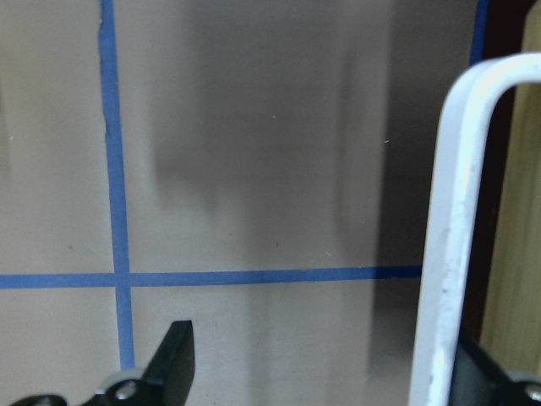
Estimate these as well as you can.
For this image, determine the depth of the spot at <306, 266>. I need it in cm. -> About 29.0 centimeters.
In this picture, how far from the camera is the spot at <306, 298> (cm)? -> That's 29.6 centimeters.
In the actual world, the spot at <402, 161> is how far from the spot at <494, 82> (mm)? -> 153 millimeters
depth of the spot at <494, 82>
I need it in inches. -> Roughly 5.1 inches.
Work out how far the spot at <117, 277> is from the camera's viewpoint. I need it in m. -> 0.273 meters from the camera.
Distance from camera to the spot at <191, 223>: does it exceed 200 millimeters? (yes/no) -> yes
